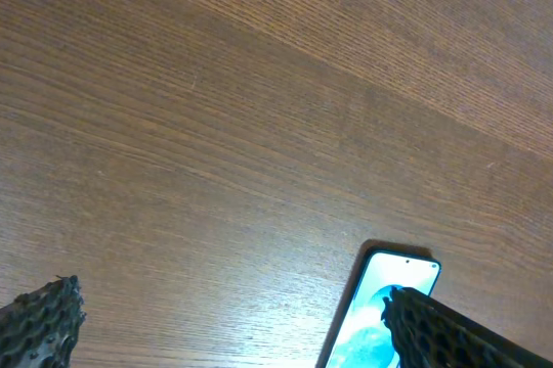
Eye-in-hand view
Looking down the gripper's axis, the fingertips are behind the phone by 15 centimetres.
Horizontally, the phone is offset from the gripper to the right.
